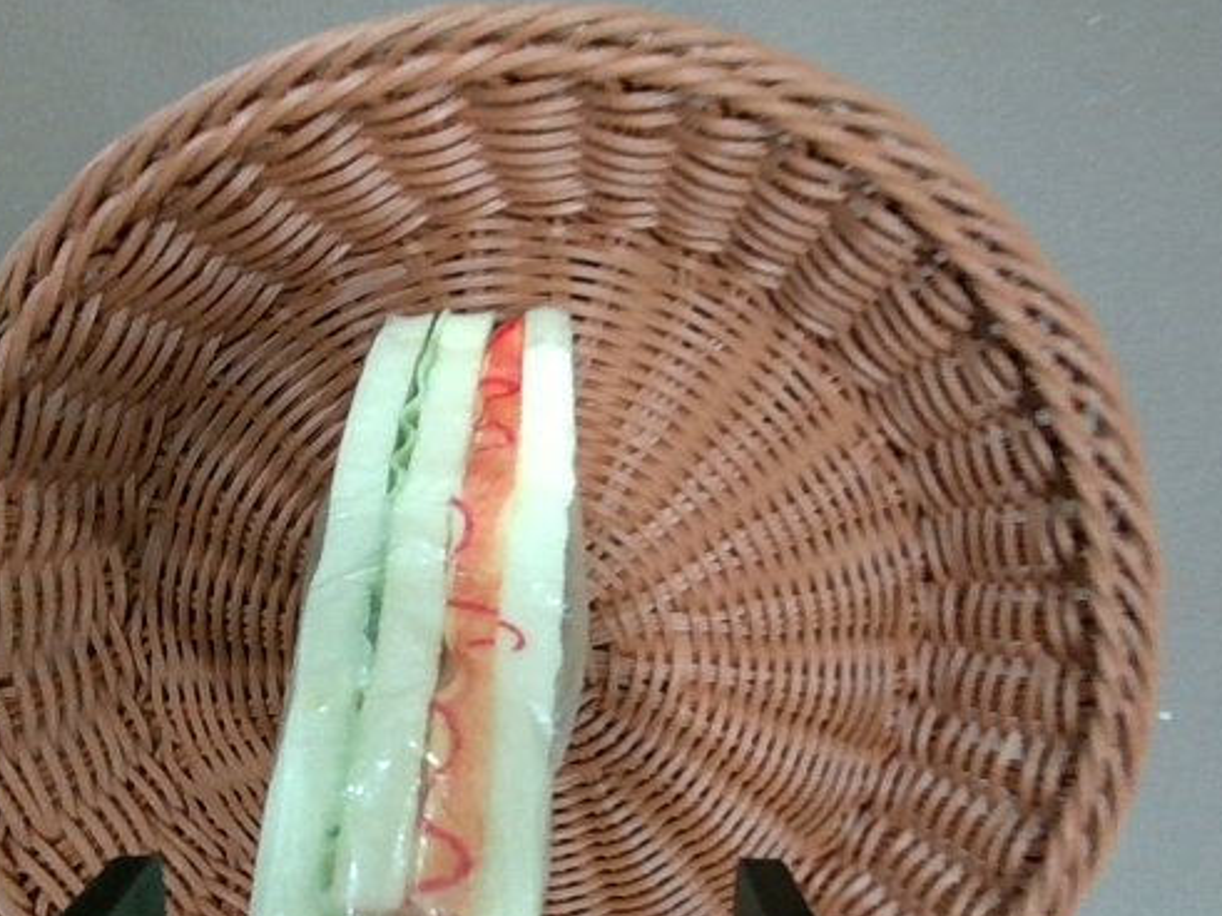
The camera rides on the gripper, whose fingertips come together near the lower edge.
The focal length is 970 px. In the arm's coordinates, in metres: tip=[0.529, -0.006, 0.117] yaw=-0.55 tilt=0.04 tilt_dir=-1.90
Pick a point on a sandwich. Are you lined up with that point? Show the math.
Sandwich: pixel (431, 700)
Going straight down, the gripper lands at: (457, 872)
Error right in the image ≈ -0.005 m
Error up in the image ≈ 0.025 m
Image right, in the arm's axes = (cos(yaw), sin(yaw)) = (cos(-0.55), sin(-0.55)) = (0.853, -0.523)
Image up, in the arm's axes = (-sin(yaw), cos(yaw)) = (0.523, 0.853)
Move = error right × image right + error up × image up = -0.005 × (0.853, -0.523) + 0.025 × (0.523, 0.853) = (0.009, 0.024) m
Target = tip + move = (0.529, -0.006) + (0.009, 0.024) = (0.538, 0.018) m
Length of the move = √(0.009² + 0.024²) = 0.026 m
Lined up (within 0.02 m)? 0.026 ≥ 0.02, so no
